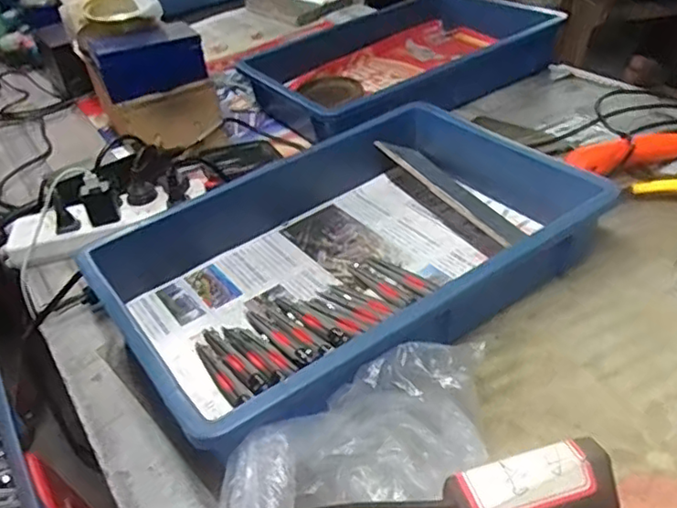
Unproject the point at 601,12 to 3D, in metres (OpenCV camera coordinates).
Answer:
(0.832, -0.764, 1.966)

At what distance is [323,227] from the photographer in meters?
0.690

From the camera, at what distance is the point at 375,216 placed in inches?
27.23

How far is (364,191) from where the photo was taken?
0.734 m

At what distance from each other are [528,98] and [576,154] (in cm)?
23.9

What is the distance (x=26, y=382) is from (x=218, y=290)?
0.839m

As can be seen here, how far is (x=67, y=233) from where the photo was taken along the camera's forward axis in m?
0.699

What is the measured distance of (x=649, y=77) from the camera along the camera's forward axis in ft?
7.442

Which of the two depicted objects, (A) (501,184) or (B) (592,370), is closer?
(B) (592,370)

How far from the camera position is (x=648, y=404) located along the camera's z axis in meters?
0.465

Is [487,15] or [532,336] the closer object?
[532,336]

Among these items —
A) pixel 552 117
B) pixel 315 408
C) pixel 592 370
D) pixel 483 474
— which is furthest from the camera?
pixel 552 117

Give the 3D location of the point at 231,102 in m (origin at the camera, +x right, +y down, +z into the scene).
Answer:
(-0.176, -0.248, 1.021)

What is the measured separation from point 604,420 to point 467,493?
0.242 metres

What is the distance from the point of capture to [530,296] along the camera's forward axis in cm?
57.8

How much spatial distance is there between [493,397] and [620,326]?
138mm

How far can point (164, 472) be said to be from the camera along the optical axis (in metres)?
0.471

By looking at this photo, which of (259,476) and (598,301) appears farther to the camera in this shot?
(598,301)

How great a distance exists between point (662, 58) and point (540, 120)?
1.615 m

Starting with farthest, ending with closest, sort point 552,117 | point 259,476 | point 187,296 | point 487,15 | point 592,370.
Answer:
point 487,15 → point 552,117 → point 187,296 → point 592,370 → point 259,476

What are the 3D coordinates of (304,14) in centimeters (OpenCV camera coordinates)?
(-7.1, -50.1, 129.8)

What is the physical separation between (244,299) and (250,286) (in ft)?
0.064

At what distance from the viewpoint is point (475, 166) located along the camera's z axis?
70.6 centimetres
